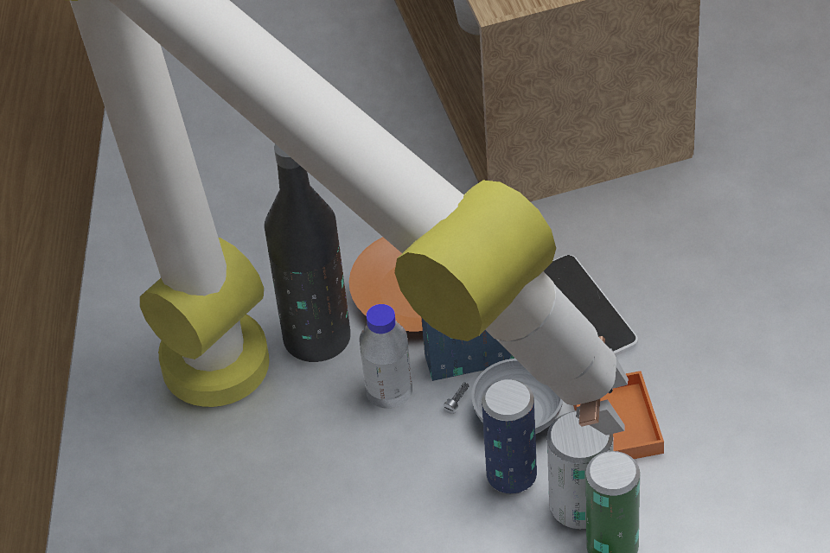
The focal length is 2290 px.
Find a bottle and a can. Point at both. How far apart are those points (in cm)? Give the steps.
Bottle: at (386, 359), depth ~ 241.2 cm
Can: at (612, 504), depth ~ 223.5 cm
Offset across the image ~ 26.1 cm
Depth offset = 241.2 - 223.5 = 17.7 cm
Distance = sqrt(offset across the image**2 + depth offset**2) = sqrt(26.1**2 + 17.7**2) = 31.5 cm
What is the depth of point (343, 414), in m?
2.474
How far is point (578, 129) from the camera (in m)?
2.598
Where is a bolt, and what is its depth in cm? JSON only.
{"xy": [453, 402], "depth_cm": 245.7}
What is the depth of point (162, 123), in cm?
223.6
